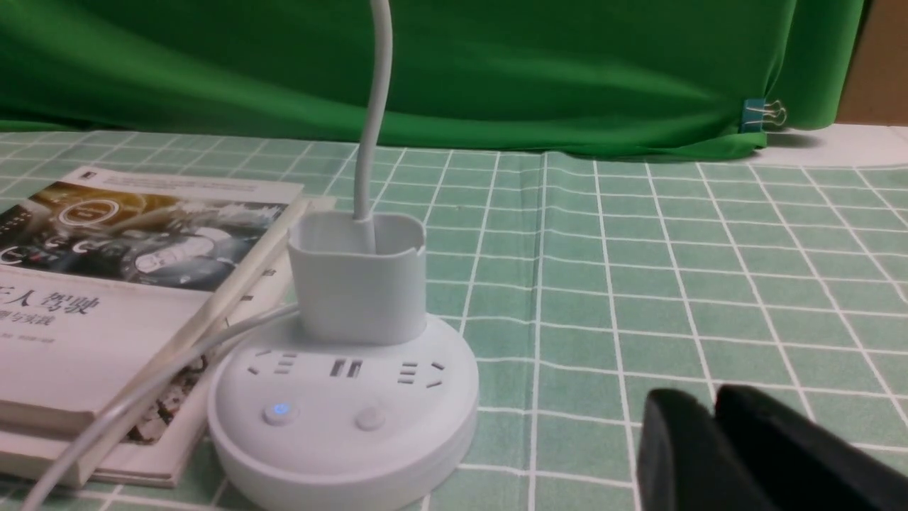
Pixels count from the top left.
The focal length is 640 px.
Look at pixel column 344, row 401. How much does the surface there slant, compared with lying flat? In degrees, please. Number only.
0
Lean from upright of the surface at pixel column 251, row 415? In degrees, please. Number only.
84
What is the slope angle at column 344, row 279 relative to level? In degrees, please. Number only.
88
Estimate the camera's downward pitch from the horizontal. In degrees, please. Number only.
32
